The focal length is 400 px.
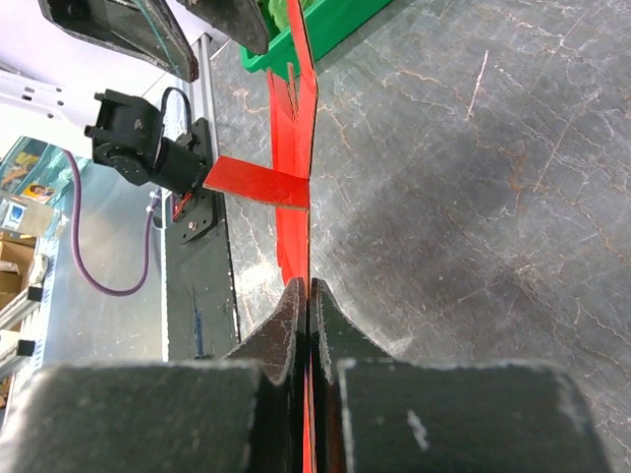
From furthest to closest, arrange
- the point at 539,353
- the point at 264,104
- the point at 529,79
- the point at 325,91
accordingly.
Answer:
the point at 264,104, the point at 325,91, the point at 529,79, the point at 539,353

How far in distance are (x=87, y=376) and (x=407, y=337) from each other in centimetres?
29.9

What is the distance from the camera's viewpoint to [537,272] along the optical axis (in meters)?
0.27

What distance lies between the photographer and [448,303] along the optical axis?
0.30 metres

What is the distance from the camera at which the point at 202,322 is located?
18.08 inches

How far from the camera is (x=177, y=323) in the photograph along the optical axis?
484 mm

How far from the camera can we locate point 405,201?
1.148 feet

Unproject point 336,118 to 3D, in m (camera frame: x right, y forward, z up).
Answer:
(0.023, 0.435, 0.129)

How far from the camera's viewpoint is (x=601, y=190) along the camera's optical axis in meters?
0.26

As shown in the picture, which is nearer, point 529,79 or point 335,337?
point 335,337

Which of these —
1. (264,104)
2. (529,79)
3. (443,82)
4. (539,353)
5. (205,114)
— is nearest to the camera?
(539,353)

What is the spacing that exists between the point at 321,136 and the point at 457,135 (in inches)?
6.12

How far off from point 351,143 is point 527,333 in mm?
241

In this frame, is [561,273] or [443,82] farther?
[443,82]

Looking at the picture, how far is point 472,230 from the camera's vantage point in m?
0.31

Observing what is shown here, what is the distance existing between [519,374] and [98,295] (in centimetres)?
70.5

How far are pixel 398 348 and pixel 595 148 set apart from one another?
20.0 cm

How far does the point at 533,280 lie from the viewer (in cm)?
27.0

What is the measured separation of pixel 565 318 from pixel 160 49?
27.9 centimetres

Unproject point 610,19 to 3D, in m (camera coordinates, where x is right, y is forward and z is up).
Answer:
(0.218, 0.294, 0.160)

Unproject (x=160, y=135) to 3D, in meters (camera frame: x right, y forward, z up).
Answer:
(-0.189, 0.482, 0.123)

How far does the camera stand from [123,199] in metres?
0.69

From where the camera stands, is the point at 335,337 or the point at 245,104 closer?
the point at 335,337
